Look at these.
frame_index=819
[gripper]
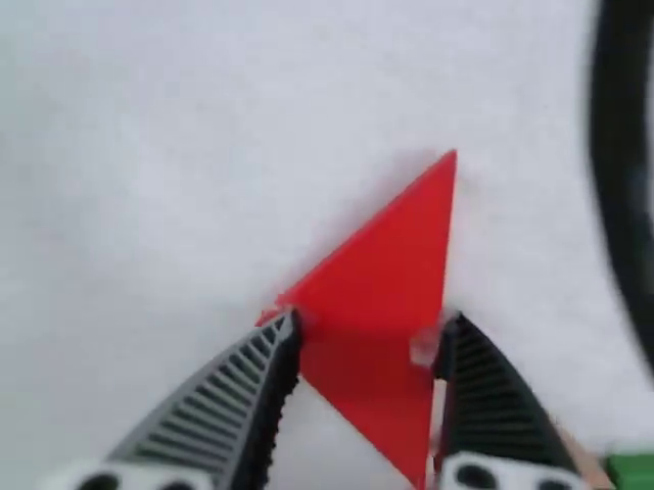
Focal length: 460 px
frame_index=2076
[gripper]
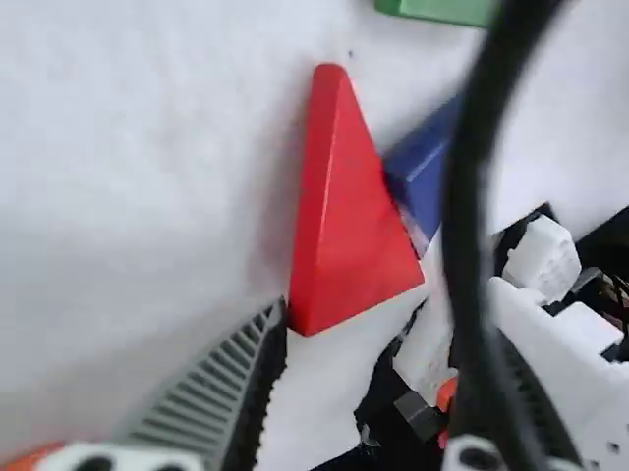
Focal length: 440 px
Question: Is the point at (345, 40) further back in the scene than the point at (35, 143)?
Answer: yep

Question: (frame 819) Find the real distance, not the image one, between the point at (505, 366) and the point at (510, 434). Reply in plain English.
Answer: The vector from the point at (505, 366) to the point at (510, 434) has a length of 1.8 cm.

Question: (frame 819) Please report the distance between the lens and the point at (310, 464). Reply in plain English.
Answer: The distance from the camera to the point at (310, 464) comes out to 15.6 cm.

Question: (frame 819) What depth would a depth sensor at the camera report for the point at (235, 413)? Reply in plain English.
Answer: The camera sees the point at (235, 413) at a depth of 8.9 cm.

